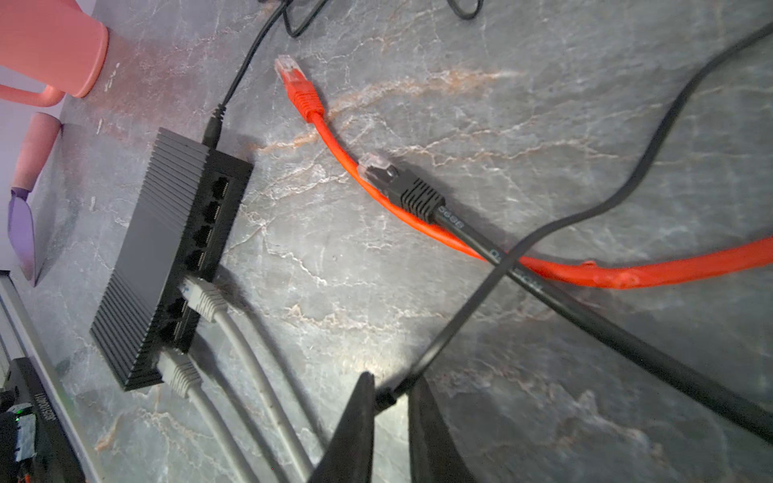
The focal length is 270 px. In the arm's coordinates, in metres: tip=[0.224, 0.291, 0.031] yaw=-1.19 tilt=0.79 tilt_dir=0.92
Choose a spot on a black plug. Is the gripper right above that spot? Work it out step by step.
Black plug: pixel (402, 188)
Going straight down, the gripper lands at: (409, 372)
Offset right in the image ≈ 0.004 m
Offset up in the image ≈ 0.069 m
Image right, in the arm's axes = (cos(yaw), sin(yaw)) = (cos(-1.19), sin(-1.19)) = (0.372, -0.928)
Image up, in the arm's axes = (-sin(yaw), cos(yaw)) = (0.928, 0.372)
Move = offset right × image right + offset up × image up = 0.004 × (0.372, -0.928) + 0.069 × (0.928, 0.372) = (0.066, 0.022) m
Target = tip + move = (0.224, 0.291) + (0.066, 0.022) = (0.290, 0.313) m
Length of the move = √(0.066² + 0.022²) = 0.070 m
Lined up (within 0.02 m)? 0.070 ≥ 0.02, so no
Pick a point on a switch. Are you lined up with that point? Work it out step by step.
Switch: pixel (159, 268)
Going straight down, the gripper lands at: (409, 372)
Offset right in the image ≈ -0.145 m
Offset up in the image ≈ 0.043 m
Image right, in the arm's axes = (cos(yaw), sin(yaw)) = (cos(-1.19), sin(-1.19)) = (0.372, -0.928)
Image up, in the arm's axes = (-sin(yaw), cos(yaw)) = (0.928, 0.372)
Move = offset right × image right + offset up × image up = -0.145 × (0.372, -0.928) + 0.043 × (0.928, 0.372) = (-0.014, 0.151) m
Target = tip + move = (0.224, 0.291) + (-0.014, 0.151) = (0.210, 0.442) m
Length of the move = √((-0.014)² + 0.151²) = 0.152 m
Lined up (within 0.02 m)? 0.152 ≥ 0.02, so no
